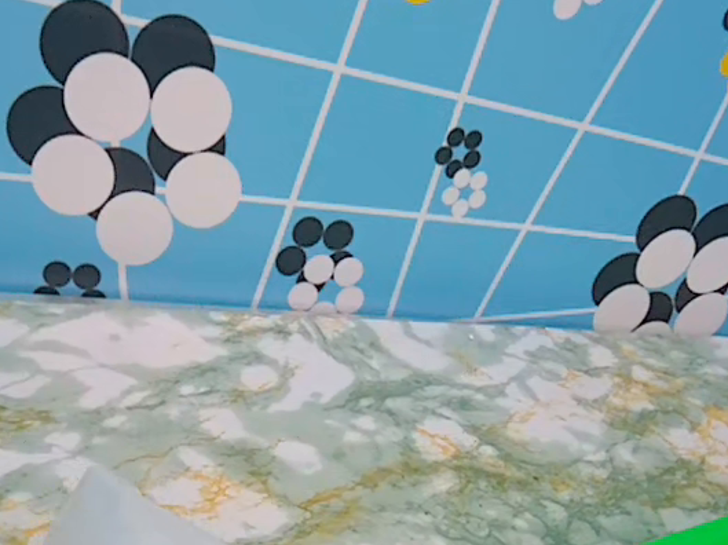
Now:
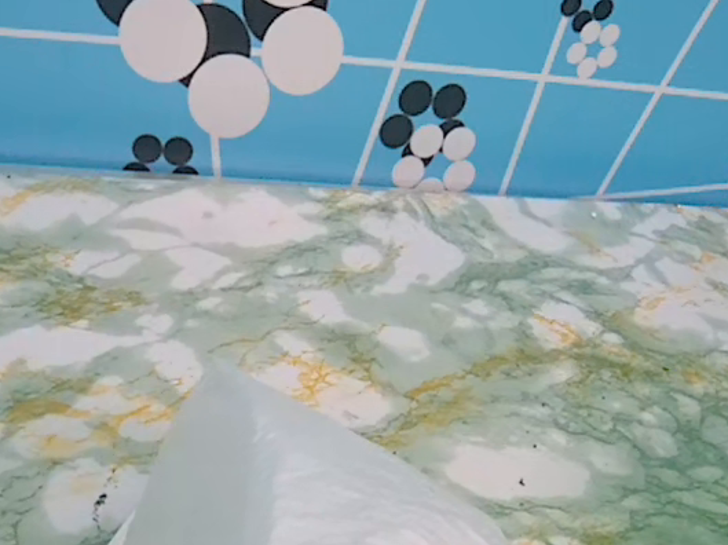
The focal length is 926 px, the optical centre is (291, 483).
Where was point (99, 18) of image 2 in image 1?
[13, 158]
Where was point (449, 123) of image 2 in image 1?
[339, 253]
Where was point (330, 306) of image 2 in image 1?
[230, 423]
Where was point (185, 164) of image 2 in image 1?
[93, 289]
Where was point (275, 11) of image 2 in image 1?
[178, 155]
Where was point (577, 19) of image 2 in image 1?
[449, 167]
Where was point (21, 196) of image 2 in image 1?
out of view
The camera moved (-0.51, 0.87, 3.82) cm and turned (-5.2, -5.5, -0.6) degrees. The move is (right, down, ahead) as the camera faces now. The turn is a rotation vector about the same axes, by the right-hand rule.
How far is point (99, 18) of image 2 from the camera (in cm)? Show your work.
Match in image 1: (13, 158)
Lens distortion: small, but non-square pixels can throw off triangulation
Estimated depth ≈ 56.8 cm
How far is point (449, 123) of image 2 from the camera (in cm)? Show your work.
Match in image 1: (339, 253)
Lens distortion: small, but non-square pixels can throw off triangulation
Estimated depth ≈ 66.3 cm
